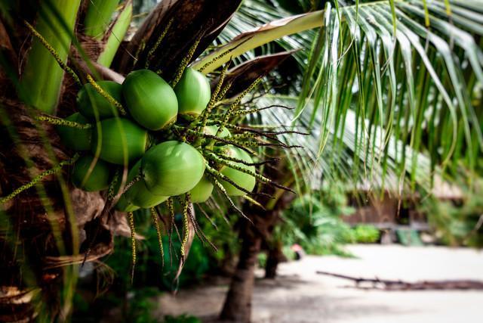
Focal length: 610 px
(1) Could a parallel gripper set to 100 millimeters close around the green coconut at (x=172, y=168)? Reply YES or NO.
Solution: NO
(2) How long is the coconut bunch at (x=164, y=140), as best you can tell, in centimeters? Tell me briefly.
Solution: The physical length of the coconut bunch at (x=164, y=140) comes to roughly 69.7 centimeters.
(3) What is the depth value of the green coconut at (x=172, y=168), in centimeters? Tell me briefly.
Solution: The range from the camera to the green coconut at (x=172, y=168) is 181.4 centimeters.
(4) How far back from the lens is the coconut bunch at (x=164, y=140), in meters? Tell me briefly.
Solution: Along the camera's viewing axis, the coconut bunch at (x=164, y=140) is 1.891 meters out.
